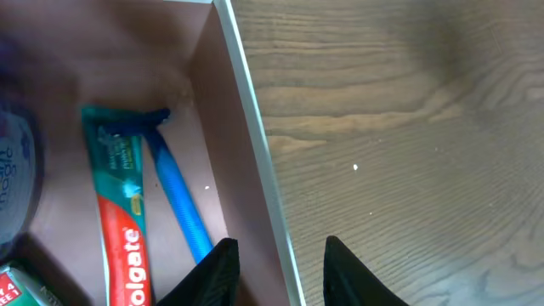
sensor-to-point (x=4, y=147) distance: 11.7 centimeters.
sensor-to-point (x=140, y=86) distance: 17.6 centimeters.
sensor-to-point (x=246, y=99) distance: 11.4 centimeters.
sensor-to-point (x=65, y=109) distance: 15.7 centimeters.
